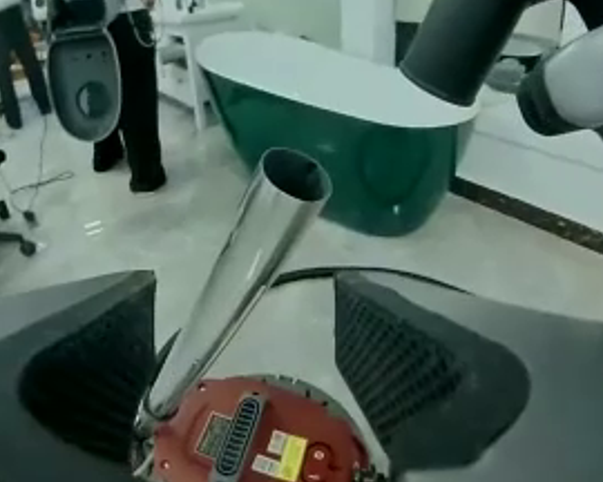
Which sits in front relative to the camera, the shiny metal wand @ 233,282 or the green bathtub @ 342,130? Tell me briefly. the shiny metal wand
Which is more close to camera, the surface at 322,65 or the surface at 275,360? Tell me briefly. That's the surface at 275,360.
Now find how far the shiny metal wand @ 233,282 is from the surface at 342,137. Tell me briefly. My estimate is 99.6 centimeters.
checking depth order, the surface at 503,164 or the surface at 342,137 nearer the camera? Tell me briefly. Looks like the surface at 342,137.
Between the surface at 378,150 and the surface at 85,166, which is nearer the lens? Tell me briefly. The surface at 378,150 is closer to the camera.
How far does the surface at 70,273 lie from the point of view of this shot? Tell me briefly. Somewhere near 117.2 centimeters.
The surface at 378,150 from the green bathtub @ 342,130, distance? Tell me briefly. My estimate is 13.5 centimeters.
